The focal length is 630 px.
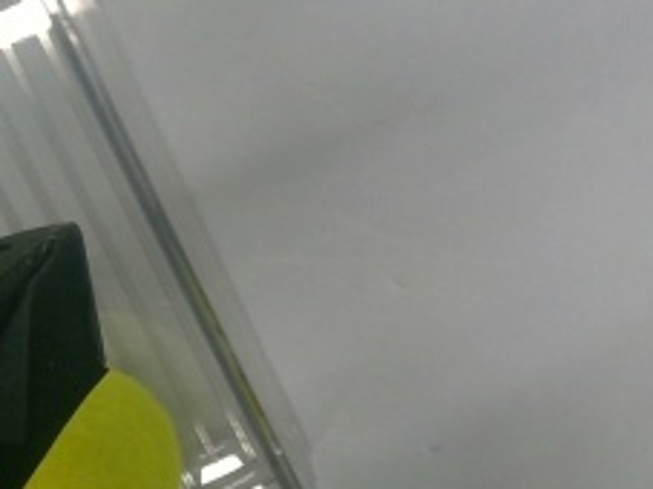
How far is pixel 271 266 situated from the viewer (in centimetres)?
19.2

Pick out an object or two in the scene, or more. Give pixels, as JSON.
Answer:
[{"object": "clear tray", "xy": [128, 211]}]

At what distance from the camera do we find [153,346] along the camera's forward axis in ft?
0.624

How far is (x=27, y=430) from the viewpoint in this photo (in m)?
0.073

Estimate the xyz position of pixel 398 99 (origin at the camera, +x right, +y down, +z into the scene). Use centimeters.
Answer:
(2.2, -4.4, 19.3)

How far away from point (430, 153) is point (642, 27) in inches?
3.24

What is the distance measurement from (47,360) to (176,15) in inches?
5.32

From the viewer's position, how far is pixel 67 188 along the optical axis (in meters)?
0.186

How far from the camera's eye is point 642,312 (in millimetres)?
204

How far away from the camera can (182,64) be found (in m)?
0.187

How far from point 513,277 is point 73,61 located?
0.146 m

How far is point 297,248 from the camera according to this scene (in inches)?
7.58

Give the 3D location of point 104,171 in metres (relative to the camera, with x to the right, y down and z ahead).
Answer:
(-0.063, -0.021, 0.186)

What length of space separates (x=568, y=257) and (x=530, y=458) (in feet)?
0.228

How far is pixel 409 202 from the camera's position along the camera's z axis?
195mm
